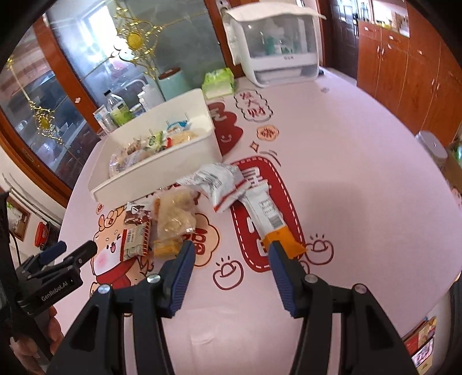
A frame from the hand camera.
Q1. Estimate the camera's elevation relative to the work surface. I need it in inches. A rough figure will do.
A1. 10 inches

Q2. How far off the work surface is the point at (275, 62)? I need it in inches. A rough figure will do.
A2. 4 inches

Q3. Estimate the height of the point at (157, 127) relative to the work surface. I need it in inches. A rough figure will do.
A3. 1 inch

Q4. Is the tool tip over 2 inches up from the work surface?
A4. yes

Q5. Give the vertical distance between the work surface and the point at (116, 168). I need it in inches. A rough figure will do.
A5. 2 inches

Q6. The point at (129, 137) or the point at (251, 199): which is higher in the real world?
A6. the point at (129, 137)

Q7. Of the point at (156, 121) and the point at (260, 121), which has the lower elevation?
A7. the point at (260, 121)

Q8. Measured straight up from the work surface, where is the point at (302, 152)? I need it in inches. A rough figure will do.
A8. 0 inches

